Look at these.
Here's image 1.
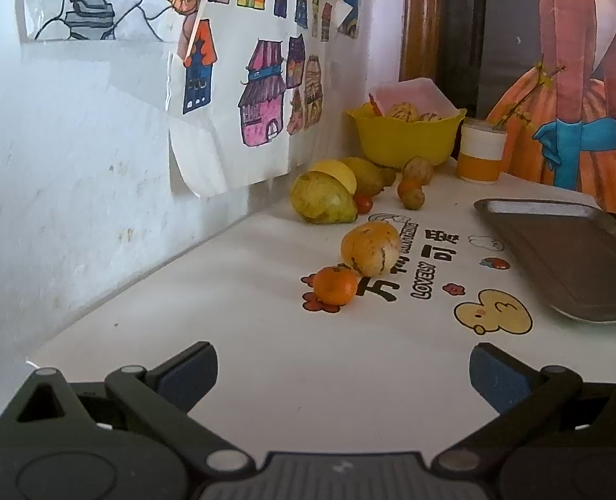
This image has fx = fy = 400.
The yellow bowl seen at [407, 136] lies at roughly 60 cm from the camera.
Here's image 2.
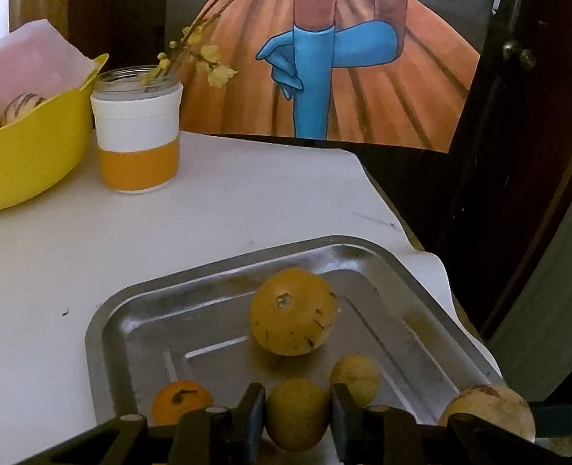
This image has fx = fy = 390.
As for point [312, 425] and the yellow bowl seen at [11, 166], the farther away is the yellow bowl seen at [11, 166].
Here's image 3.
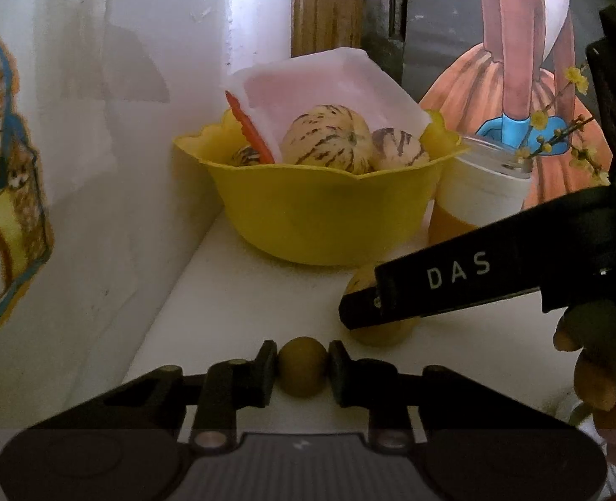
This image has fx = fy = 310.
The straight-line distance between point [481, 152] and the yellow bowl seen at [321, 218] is 15 cm.
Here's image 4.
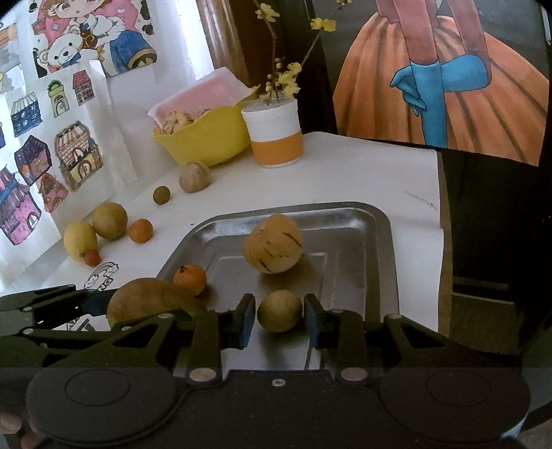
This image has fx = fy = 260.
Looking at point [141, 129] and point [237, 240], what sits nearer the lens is point [237, 240].
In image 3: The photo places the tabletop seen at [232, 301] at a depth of 20 cm.
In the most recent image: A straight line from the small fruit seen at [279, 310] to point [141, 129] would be 46 cm long.
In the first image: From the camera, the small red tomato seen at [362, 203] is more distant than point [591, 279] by 14 cm.
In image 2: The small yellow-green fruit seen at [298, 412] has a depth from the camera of 12 cm.
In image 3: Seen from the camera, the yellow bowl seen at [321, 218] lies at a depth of 18 cm.
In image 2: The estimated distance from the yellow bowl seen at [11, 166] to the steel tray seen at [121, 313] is 17 cm.
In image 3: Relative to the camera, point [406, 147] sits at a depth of 18 cm.
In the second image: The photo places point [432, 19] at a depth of 62 cm.
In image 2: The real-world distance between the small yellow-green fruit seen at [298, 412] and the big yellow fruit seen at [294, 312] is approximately 7 cm.
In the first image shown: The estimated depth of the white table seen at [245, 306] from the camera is 27 cm.
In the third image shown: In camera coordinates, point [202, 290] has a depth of 21 cm.
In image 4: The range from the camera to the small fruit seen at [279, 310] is 14 cm.
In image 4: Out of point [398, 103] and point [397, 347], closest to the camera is point [397, 347].
